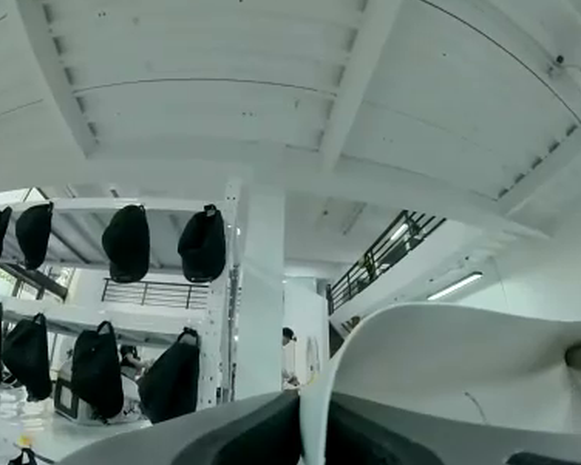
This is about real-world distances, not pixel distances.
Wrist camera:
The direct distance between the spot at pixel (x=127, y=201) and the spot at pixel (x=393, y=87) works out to 159 centimeters.
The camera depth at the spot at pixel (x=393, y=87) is 137 centimeters.
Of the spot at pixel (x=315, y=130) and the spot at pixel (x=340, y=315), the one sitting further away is the spot at pixel (x=340, y=315).
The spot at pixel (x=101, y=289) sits 569 centimeters from the camera.
